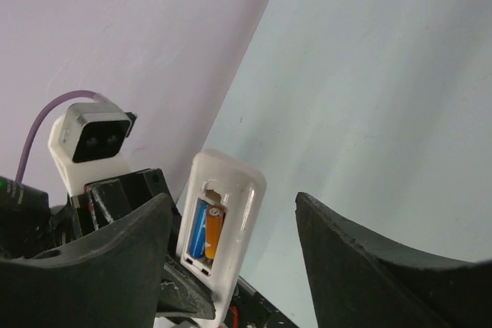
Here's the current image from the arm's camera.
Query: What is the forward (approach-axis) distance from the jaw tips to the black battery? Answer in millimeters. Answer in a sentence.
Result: I'd need a view that shows the black battery, and this one doesn't.
